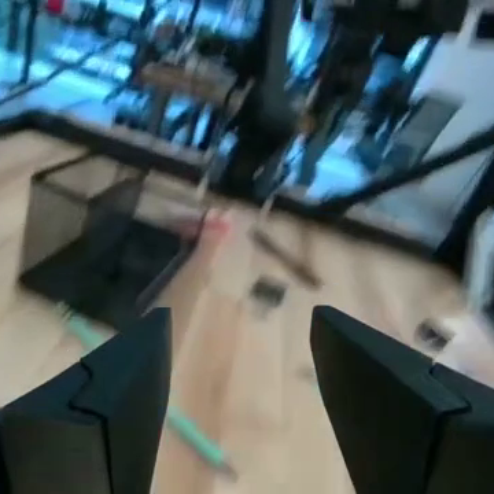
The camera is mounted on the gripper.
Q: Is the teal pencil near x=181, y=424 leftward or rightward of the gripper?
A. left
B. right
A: A
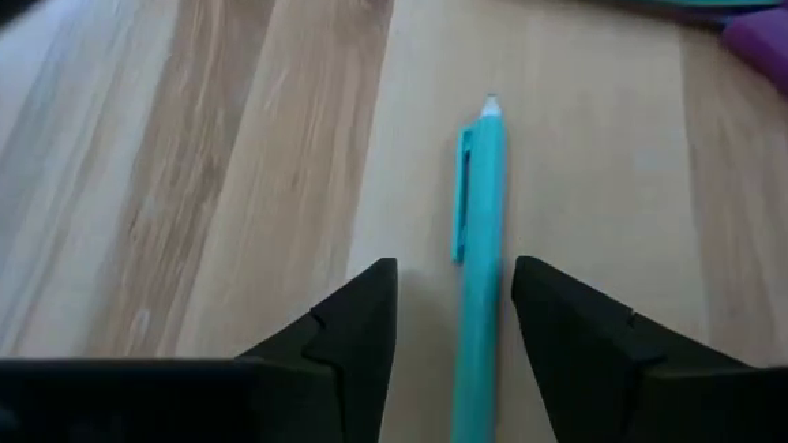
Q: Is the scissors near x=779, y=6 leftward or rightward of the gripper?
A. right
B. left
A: A
